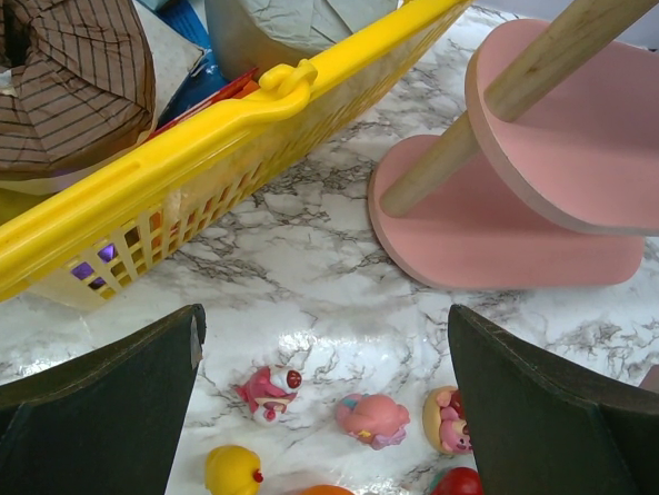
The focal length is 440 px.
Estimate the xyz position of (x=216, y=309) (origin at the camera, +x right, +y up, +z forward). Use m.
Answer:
(-0.099, -0.054, 0.381)

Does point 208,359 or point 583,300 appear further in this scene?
point 583,300

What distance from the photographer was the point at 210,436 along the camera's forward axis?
13.65 inches

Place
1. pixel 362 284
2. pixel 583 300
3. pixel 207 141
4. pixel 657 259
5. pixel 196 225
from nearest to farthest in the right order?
1. pixel 207 141
2. pixel 196 225
3. pixel 362 284
4. pixel 583 300
5. pixel 657 259

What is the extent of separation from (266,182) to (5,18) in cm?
26.3

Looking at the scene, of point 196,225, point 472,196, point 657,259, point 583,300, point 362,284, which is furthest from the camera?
point 657,259

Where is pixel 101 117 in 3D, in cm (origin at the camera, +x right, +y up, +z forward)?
(-9.3, 5.3, 18.1)

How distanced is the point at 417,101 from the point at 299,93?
40.1 cm

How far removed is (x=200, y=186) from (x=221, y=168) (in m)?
0.016

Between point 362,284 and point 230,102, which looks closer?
point 230,102

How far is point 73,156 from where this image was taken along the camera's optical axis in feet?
0.586

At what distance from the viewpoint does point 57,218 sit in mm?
137

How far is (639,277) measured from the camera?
579mm

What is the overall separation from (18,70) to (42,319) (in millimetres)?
229

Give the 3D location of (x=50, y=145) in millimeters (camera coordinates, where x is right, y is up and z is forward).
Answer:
(-110, 40, 174)

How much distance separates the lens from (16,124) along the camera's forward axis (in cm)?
17.0

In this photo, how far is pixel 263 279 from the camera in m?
0.404

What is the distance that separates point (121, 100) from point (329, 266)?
0.897 ft

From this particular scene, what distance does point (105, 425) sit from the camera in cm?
9.0

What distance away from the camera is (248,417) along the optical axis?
360 millimetres

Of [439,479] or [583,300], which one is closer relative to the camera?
[439,479]

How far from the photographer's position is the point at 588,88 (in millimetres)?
340
